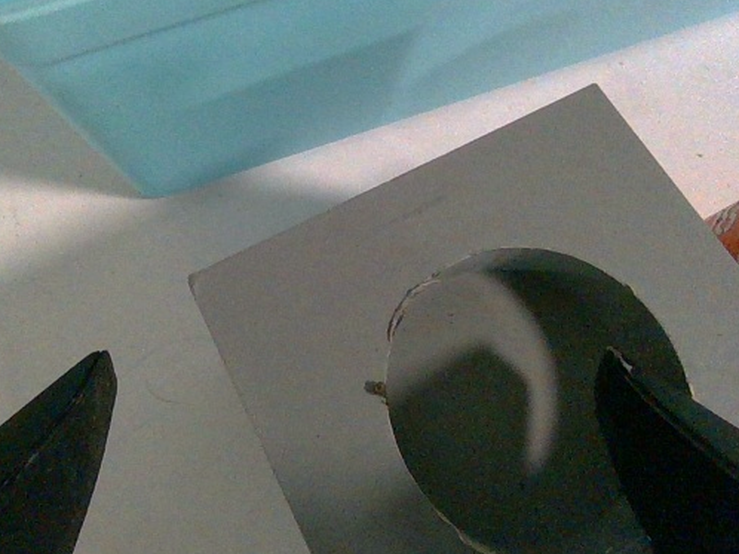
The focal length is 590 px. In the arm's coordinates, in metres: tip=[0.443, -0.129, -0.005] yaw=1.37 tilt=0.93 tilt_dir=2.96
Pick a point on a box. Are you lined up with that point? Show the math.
Box: at (221, 23)
Where the gripper would land if lowered vertically: (340, 357)
Error right in the picture ≈ -0.023 m
Error up in the picture ≈ 0.064 m
Picture right, in the arm's axes = (cos(yaw), sin(yaw)) = (cos(1.37), sin(1.37)) = (0.199, 0.980)
Picture up, in the arm's axes = (-sin(yaw), cos(yaw)) = (-0.980, 0.199)
Move = error right · picture right + error up · picture up = -0.023 · (0.199, 0.980) + 0.064 · (-0.980, 0.199) = (-0.067, -0.010) m
New position = tip + move = (0.443, -0.129) + (-0.067, -0.010) = (0.376, -0.139) m
Length of the move = √((-0.067)² + (-0.010)²) = 0.068 m
Lined up (within 0.02 m)? 0.068 ≥ 0.02, so no
